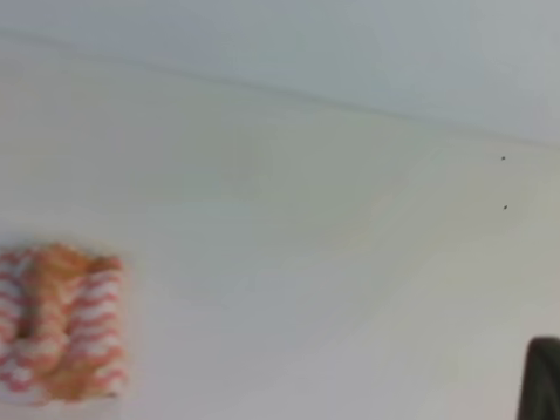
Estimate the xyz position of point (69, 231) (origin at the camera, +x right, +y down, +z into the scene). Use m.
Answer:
(-0.144, 0.015, 0.492)

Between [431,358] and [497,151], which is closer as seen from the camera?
[431,358]

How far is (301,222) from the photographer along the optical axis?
21.38 inches

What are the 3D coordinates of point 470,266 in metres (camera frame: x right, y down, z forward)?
(0.149, 0.045, 0.560)

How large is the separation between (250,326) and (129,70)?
250 mm

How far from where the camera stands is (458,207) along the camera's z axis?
592 mm

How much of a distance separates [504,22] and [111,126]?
315 millimetres

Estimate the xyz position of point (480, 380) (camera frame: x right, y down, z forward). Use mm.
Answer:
(141, 120, 504)

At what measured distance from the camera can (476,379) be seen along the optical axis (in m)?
0.504

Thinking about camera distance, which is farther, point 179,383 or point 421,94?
point 421,94

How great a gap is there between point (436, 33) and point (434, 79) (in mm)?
49

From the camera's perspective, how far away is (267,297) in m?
0.497

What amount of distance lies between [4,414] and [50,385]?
3.4cm

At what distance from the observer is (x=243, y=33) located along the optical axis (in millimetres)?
573

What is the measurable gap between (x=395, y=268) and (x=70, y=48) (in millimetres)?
320

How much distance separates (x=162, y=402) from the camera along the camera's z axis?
437mm

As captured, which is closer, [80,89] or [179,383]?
[179,383]

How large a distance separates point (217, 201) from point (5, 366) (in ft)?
0.627

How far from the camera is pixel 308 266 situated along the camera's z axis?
1.709ft

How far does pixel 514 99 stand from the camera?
2.033 ft

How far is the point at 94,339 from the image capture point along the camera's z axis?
429 millimetres
